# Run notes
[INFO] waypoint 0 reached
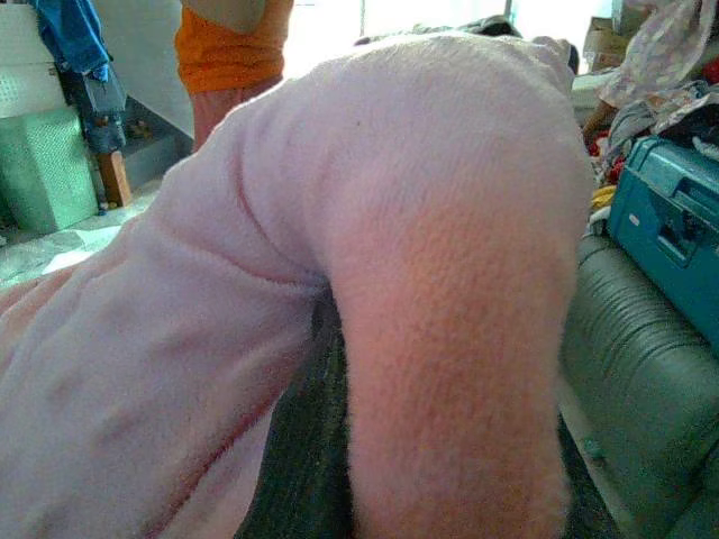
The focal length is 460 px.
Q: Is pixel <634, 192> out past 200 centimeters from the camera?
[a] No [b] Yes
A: [a]
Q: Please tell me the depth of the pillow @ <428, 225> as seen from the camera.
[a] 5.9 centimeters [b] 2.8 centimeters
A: [a]
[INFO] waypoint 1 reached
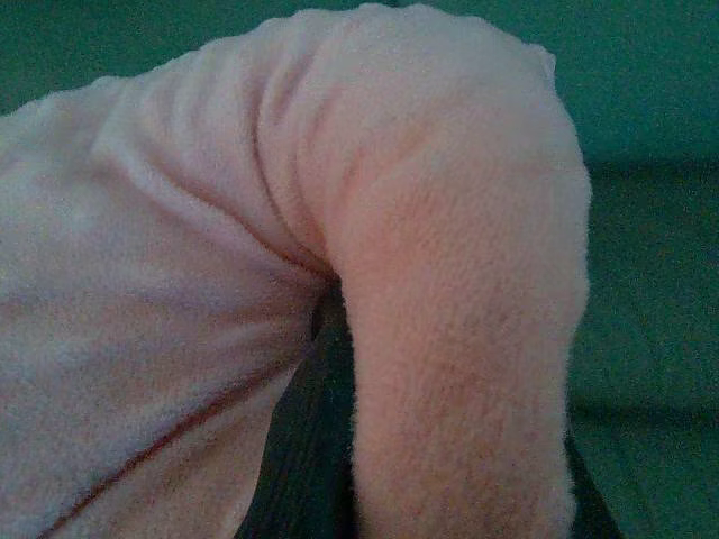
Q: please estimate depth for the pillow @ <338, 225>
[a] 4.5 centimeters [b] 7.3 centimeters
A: [b]
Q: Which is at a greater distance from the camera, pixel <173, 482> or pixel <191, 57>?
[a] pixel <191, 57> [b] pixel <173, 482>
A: [a]
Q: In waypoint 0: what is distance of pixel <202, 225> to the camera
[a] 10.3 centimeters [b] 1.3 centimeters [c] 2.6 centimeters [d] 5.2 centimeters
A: [a]
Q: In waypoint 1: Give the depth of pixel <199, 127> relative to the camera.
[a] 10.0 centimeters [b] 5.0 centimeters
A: [a]
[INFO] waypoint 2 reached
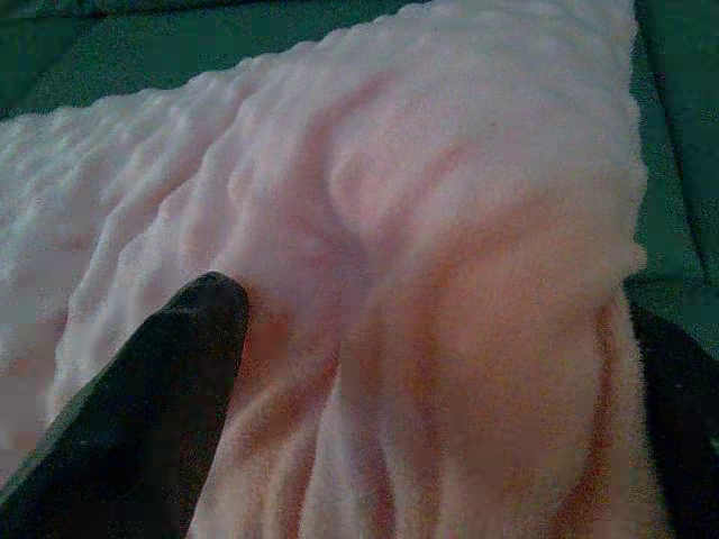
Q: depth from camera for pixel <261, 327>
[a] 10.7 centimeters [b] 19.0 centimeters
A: [a]
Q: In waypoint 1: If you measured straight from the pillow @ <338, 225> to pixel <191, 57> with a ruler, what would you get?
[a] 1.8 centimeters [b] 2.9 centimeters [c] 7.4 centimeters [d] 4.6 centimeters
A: [c]
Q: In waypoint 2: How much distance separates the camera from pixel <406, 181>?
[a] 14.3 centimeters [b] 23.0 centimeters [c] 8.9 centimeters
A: [c]
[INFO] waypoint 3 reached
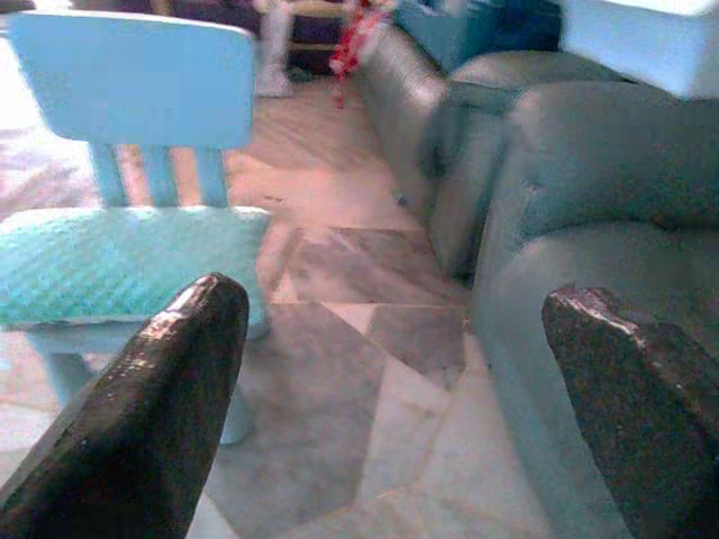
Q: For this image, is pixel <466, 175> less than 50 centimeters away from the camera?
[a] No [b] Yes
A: [a]
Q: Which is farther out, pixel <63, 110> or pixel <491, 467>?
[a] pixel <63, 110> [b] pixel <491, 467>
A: [b]
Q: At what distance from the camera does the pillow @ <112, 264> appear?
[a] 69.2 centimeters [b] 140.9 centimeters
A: [a]
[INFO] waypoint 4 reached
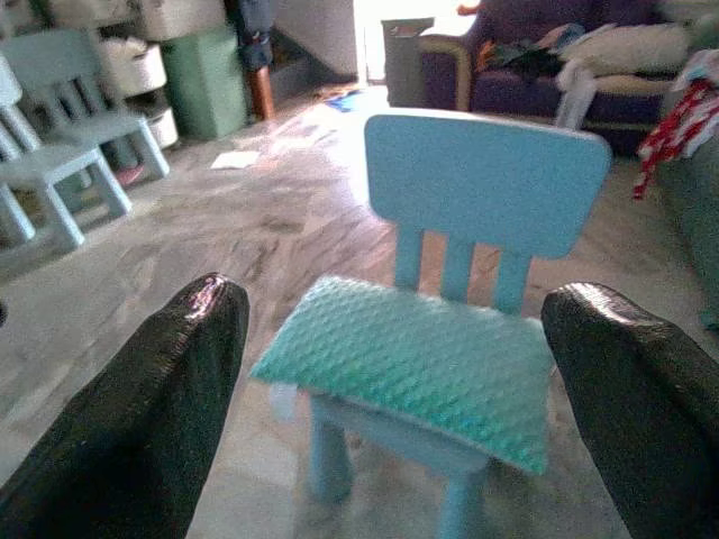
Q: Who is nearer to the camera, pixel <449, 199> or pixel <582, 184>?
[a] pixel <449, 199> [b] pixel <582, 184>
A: [b]
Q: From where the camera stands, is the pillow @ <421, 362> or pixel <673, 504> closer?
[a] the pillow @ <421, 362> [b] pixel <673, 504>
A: [b]
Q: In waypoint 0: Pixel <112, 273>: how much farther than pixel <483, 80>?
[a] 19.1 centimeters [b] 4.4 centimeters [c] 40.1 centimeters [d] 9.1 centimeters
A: [b]
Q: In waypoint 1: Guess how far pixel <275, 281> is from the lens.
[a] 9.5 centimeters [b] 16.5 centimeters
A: [a]
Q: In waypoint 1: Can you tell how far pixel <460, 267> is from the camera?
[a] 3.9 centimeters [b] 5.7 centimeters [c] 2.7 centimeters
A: [b]
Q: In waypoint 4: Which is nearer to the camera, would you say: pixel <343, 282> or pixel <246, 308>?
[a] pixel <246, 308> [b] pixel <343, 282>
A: [a]
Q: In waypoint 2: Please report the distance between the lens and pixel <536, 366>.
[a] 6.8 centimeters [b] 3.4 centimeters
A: [a]
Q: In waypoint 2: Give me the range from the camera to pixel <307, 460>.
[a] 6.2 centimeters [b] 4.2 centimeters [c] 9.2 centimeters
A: [c]
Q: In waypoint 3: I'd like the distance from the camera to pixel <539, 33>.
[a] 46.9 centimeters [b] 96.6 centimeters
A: [b]
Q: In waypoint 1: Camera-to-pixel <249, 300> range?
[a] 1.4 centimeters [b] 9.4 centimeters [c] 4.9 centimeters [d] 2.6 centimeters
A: [b]
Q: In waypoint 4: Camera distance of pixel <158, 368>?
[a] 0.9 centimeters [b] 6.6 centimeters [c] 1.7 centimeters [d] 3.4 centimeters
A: [b]
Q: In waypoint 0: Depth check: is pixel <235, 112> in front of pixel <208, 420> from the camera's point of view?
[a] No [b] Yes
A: [a]
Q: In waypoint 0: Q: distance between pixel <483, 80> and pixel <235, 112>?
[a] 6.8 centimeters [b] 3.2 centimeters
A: [a]
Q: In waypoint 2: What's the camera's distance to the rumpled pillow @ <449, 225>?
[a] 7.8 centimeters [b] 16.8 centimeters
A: [a]
